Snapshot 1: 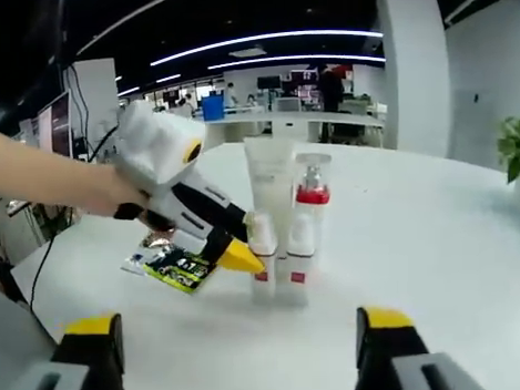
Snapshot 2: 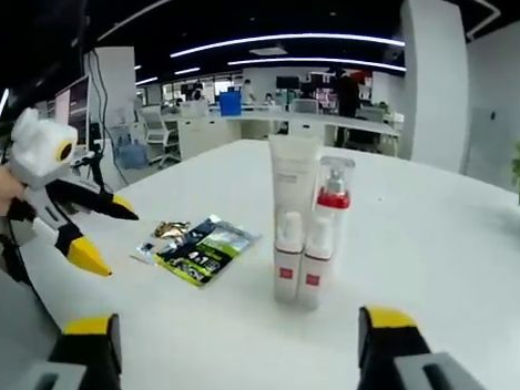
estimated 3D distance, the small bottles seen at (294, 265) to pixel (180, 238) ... 0.236 m
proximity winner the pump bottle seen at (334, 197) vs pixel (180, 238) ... the pump bottle seen at (334, 197)
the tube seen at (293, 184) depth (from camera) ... 0.262 m
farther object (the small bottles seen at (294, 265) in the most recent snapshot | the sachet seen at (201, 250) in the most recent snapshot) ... the sachet
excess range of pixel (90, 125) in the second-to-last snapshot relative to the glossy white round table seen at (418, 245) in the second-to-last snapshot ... 3.079 m
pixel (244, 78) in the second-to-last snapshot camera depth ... 5.387 m
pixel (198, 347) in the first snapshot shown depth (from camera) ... 0.207 m
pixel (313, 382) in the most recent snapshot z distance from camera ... 0.164 m
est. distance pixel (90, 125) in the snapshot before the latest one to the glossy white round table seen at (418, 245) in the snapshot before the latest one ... 4.856 m
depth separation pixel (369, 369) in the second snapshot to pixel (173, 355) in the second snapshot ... 0.128 m
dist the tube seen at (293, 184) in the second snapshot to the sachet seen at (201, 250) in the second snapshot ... 0.194 m
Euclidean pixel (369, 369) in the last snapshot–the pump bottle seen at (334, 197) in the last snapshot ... 0.196 m
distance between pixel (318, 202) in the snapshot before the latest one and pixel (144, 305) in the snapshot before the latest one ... 0.260 m
